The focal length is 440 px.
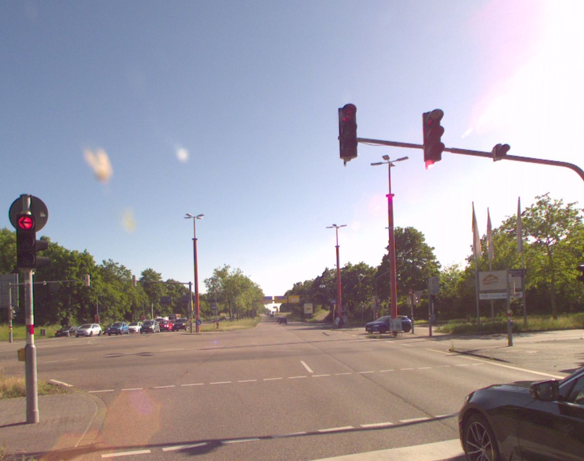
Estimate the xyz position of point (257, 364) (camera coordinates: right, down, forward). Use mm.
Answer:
(-1166, 4336, 14052)

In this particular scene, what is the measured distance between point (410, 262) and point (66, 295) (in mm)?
49779

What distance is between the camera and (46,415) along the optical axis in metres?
6.58

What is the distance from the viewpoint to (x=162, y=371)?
1211 centimetres

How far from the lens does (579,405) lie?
2.92 meters

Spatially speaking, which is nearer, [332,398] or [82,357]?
[332,398]

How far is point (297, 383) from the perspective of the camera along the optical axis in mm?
9878

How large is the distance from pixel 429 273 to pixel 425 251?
5.35m

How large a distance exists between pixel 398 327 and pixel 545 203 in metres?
17.2

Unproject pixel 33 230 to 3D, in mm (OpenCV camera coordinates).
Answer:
(-3899, -11, 6411)

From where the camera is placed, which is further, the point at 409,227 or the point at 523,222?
the point at 409,227

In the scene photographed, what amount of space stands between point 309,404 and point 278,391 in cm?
166

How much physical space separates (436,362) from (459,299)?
59.1 metres

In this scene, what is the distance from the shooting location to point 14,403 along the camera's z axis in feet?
25.0

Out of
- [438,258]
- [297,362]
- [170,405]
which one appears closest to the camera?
[170,405]

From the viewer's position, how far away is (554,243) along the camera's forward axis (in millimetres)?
37822

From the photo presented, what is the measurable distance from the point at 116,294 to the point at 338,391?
237 ft

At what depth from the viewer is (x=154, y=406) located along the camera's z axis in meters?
7.28

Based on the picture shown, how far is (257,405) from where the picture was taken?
7516 mm

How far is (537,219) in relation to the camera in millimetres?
39375

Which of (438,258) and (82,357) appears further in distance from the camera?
(438,258)

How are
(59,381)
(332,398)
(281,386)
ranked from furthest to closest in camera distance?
(59,381) → (281,386) → (332,398)

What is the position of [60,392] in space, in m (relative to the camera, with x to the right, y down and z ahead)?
(-5.07, 3.46, 8.78)
